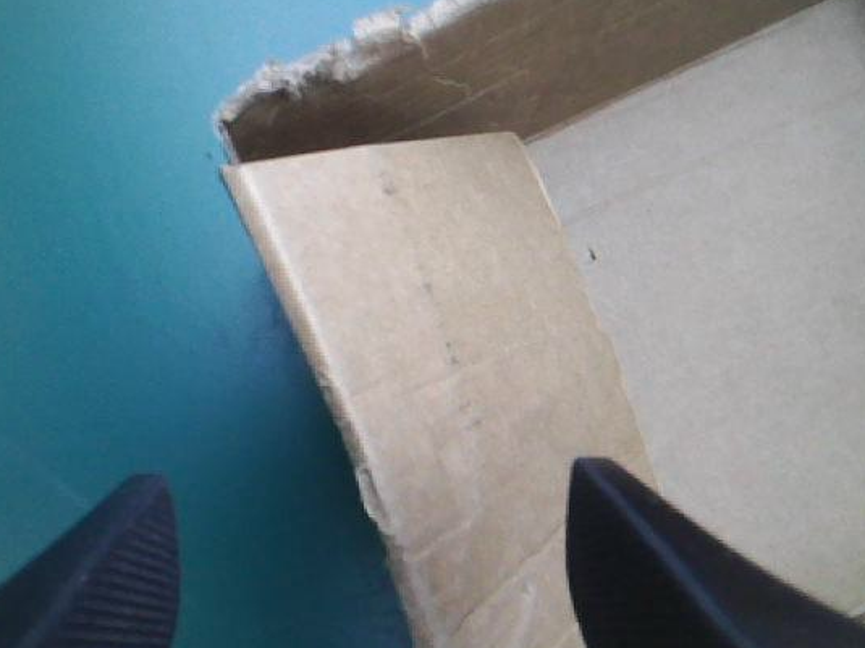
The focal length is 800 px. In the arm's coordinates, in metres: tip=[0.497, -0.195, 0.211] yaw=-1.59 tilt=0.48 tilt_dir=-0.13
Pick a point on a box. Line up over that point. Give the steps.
Box: pixel (565, 212)
Going straight down, the gripper lands at: (372, 523)
Offset right in the picture ~ 0.065 m
Offset up in the picture ~ 0.071 m
Picture right, in the arm's axes = (cos(yaw), sin(yaw)) = (cos(-1.59), sin(-1.59)) = (-0.019, -1.000)
Picture up, in the arm's axes = (-sin(yaw), cos(yaw)) = (1.000, -0.019)
Move = offset right * picture right + offset up * picture up = 0.065 * (-0.019, -1.000) + 0.071 * (1.000, -0.019) = (0.070, -0.066) m
New position = tip + move = (0.497, -0.195) + (0.070, -0.066) = (0.567, -0.261) m
Length of the move = sqrt(0.070**2 + (-0.066)**2) = 0.096 m
Lined up to begin with (within 0.02 m)? 0.096 >= 0.02, so no
